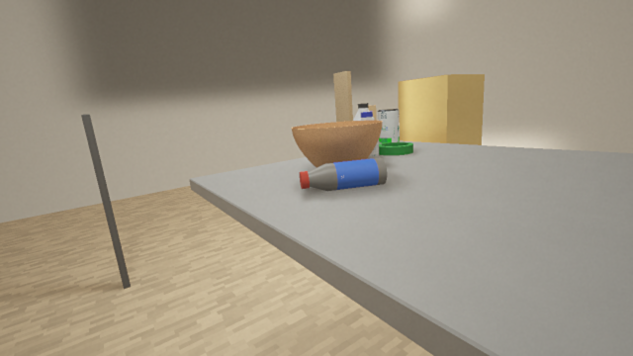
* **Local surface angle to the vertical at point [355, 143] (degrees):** 23
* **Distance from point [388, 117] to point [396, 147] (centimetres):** 15
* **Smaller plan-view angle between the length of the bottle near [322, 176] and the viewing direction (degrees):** 81
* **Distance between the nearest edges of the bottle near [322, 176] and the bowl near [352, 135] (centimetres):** 4
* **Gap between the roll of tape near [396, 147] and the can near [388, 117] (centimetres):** 2
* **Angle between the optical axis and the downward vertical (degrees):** 77
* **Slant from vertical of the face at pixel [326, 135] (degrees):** 11
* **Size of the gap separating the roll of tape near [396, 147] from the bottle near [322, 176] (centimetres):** 28
